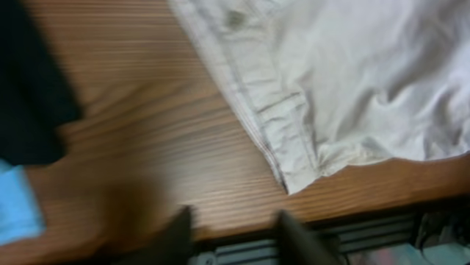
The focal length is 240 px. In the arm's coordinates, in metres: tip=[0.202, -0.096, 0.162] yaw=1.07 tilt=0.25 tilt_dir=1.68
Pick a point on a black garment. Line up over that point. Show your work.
Black garment: pixel (38, 106)
Going straight down, the gripper lands at: (201, 114)
Offset right in the image ≈ -0.145 m
Offset up in the image ≈ 0.017 m
Image right, in the arm's axes = (cos(yaw), sin(yaw)) = (cos(1.07), sin(1.07)) = (0.480, 0.877)
Image up, in the arm's axes = (-sin(yaw), cos(yaw)) = (-0.877, 0.480)
Move = offset right · image right + offset up · image up = -0.145 · (0.480, 0.877) + 0.017 · (-0.877, 0.480) = (-0.085, -0.119) m
New position = tip + move = (0.202, -0.096) + (-0.085, -0.119) = (0.117, -0.215) m
Distance to move = √((-0.085)² + (-0.119)²) = 0.146 m
Lined up before the move (within 0.02 m)? 0.146 ≥ 0.02, so no
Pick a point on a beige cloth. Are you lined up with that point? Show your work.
Beige cloth: pixel (340, 73)
Going straight down, the gripper lands at: (201, 114)
Offset right in the image ≈ 0.161 m
Offset up in the image ≈ 0.044 m
Image right, in the arm's axes = (cos(yaw), sin(yaw)) = (cos(1.07), sin(1.07)) = (0.480, 0.877)
Image up, in the arm's axes = (-sin(yaw), cos(yaw)) = (-0.877, 0.480)
Move = offset right · image right + offset up · image up = 0.161 · (0.480, 0.877) + 0.044 · (-0.877, 0.480) = (0.039, 0.162) m
New position = tip + move = (0.202, -0.096) + (0.039, 0.162) = (0.241, 0.066) m
Distance to move = √(0.039² + 0.162²) = 0.167 m
Lined up (within 0.02 m)? 0.167 ≥ 0.02, so no
